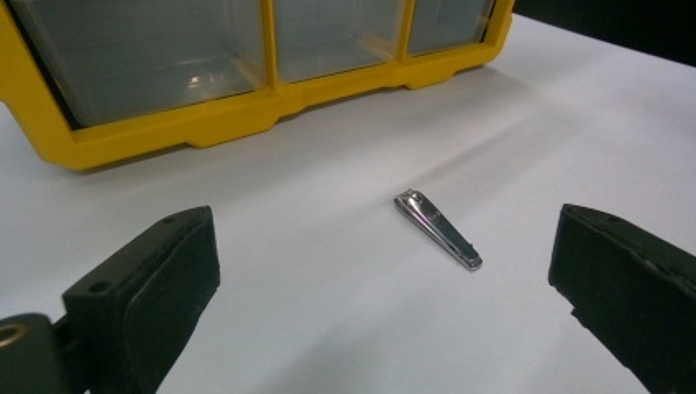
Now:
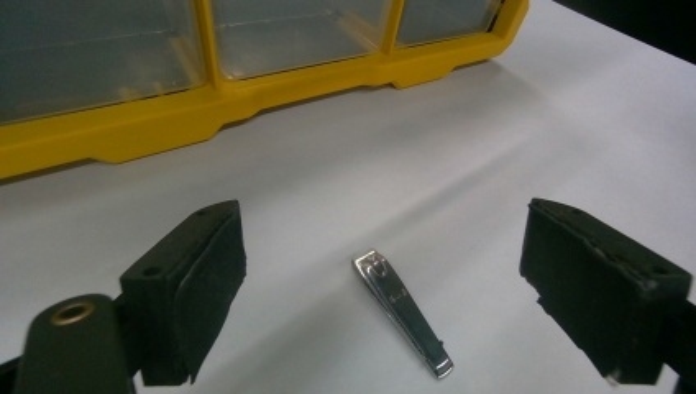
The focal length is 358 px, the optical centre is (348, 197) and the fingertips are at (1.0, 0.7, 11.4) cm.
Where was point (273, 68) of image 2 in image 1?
[314, 74]
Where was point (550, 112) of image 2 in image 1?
[541, 100]
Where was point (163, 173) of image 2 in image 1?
[238, 153]
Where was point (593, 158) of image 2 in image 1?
[582, 129]
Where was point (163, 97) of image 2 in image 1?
[235, 97]
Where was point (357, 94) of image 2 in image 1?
[378, 95]
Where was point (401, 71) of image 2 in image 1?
[414, 74]
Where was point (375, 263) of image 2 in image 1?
[414, 195]
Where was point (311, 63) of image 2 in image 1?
[342, 69]
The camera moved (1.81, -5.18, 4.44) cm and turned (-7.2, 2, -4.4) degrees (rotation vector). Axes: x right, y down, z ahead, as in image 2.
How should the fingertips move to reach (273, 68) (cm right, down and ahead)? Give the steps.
Same point in image 1: (314, 74)
Lens distortion: small
With the camera's turn undone = (314, 74) rotated by (7.2, -2, 4.4) degrees = (311, 18)
Shift in y = 18 − 68 = -50 px
Pixels from centre = 18 − 197 = -179 px
Depth = (focal length × move down − pixels from centre × move ahead) / shift = (358 × (-5.18) − (-179) × 4.44) / (-50) = (-1854.44 − (-794.76)) / (-50) = -1059.68 / (-50) = 21.2 cm
Right of the camera = (x − centre x) × depth / focal length = (273 − 348) × 21.2 / 358 = -4.4 cm
Down from the camera = (y − centre y) × depth / focal length = (68 − 197) × 21.2 / 358 = -7.6 cm
From the fingertips = (right, down, depth) − fingertips = (-4.4, -7.6, 21.2) − (1.0, 0.7, 11.4) = (-5.4, -8.3, 9.8) cm
Would closing now pinch that exact spot? no
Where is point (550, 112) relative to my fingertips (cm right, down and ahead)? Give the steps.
Same point in image 1: (541, 100)
Lens distortion: small
With the camera's turn undone = (541, 100) rotated by (7.2, -2, 4.4) degrees = (541, 67)
Shift in y = 67 − 112 = -45 px
Pixels from centre = 67 − 197 = -130 px
Depth = (focal length × move down − pixels from centre × move ahead) / shift = (358 × (-5.18) − (-130) × 4.44) / (-45) = (-1854.44 − (-577.2)) / (-45) = -1277.24 / (-45) = 28.4 cm
Right of the camera ≈ 16.2 cm
Down from the camera ≈ -6.8 cm
From the fingertips = (right, down, depth) − fingertips = (16.2, -6.8, 28.4) − (1.0, 0.7, 11.4) = (15.2, -7.5, 17.0) cm
Would closing now pinch that exact spot? no
